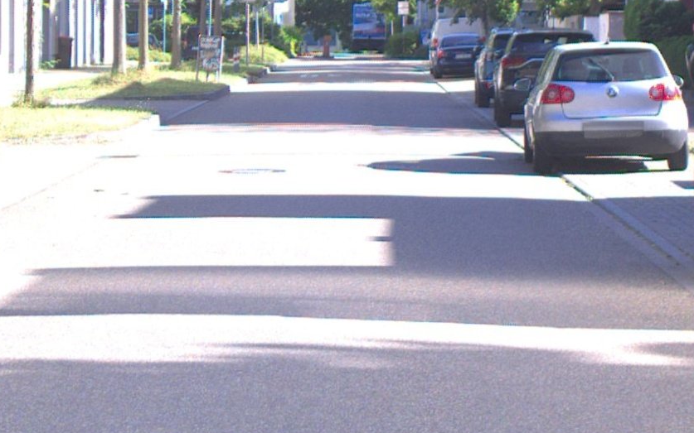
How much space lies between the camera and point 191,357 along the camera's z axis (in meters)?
13.2

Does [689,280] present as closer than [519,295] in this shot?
No

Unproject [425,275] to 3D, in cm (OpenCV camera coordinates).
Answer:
(49, 36, 1777)

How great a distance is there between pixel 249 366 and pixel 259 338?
1121 mm

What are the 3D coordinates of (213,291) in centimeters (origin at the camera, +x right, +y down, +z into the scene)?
(-77, 43, 1643)

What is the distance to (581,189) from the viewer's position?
27.6m

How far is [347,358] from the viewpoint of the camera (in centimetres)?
1324

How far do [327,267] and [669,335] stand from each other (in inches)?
147

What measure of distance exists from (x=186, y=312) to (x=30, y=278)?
2450 millimetres

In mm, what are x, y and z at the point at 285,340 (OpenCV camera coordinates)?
(-301, 603, 13914)

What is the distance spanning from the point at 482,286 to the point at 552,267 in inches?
58.4

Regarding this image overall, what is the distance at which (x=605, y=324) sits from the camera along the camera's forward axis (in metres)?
15.2

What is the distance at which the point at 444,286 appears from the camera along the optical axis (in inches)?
675

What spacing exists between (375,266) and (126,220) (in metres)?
4.70

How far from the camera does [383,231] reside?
21.4m

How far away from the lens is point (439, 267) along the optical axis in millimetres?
18262

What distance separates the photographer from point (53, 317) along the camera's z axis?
49.3ft

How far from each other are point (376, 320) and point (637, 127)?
1721 centimetres

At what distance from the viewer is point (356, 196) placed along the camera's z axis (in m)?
25.7
